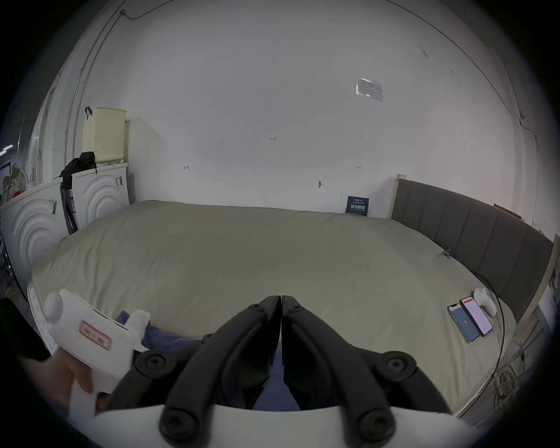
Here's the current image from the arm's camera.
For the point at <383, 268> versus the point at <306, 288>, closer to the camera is the point at <306, 288>.
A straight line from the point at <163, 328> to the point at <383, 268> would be 0.61 m long.
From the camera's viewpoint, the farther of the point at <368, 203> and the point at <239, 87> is the point at <368, 203>.
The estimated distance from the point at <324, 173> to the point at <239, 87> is 0.85 m.
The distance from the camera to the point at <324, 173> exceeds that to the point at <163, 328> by 0.84 m.
